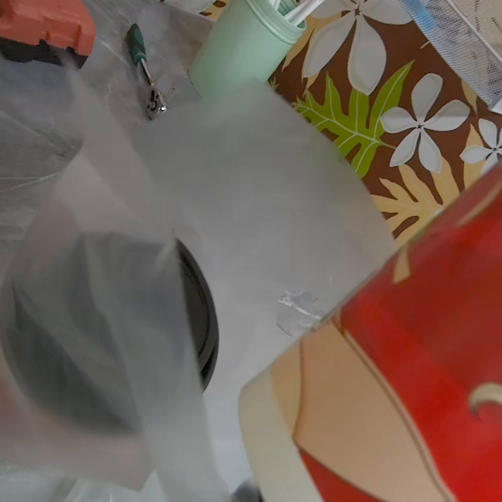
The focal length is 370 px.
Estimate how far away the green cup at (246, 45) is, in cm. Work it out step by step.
Actual size ≈ 10.1 cm
Edge pixels: (215, 24), (277, 65)
Size in pixels = √((277 - 215)² + (65 - 24)²) = 74 px
Depth = focal length · actual size / size in pixels = 370 · 10.1 / 74 = 50.5 cm
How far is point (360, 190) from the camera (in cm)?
74.2
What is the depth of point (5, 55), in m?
0.373
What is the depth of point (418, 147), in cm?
67.5
